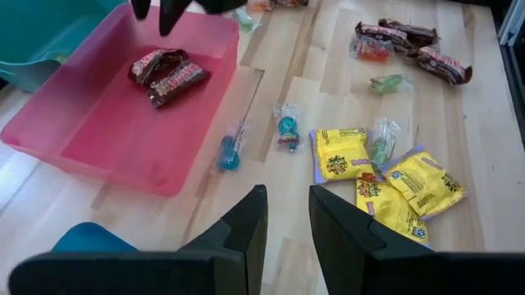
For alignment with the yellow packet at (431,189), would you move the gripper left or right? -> right
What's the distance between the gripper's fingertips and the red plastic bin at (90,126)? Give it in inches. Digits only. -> 13.7
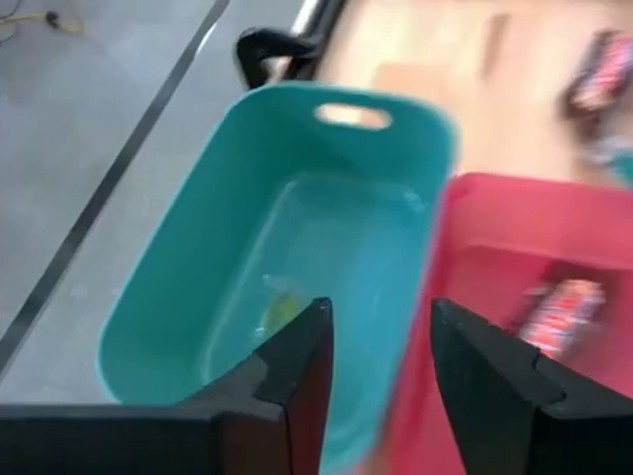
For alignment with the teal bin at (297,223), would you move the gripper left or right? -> left
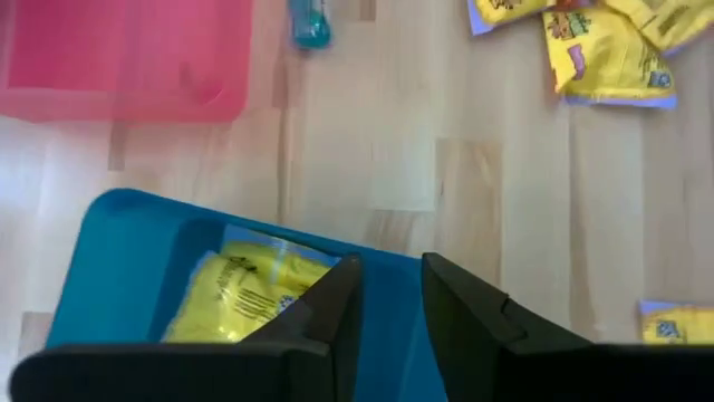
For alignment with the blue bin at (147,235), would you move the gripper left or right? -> left
